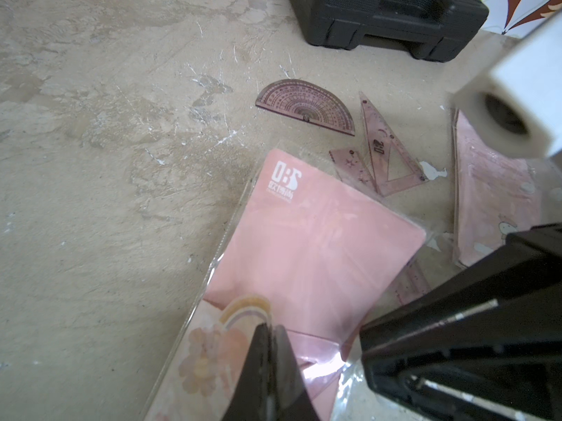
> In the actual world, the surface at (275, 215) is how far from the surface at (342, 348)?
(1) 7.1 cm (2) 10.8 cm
(1) 7.1 cm
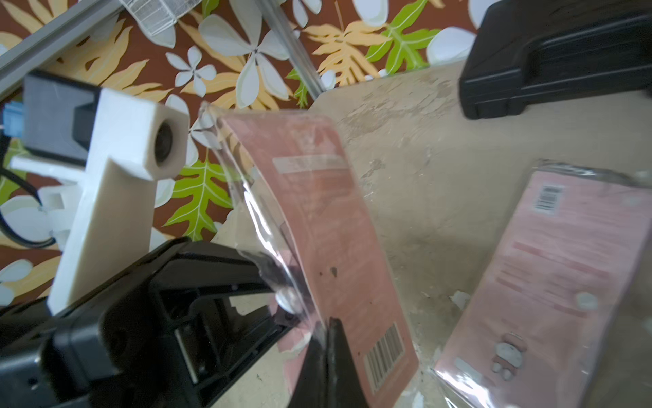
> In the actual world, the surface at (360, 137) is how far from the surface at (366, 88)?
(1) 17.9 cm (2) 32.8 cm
(1) 17.9 cm
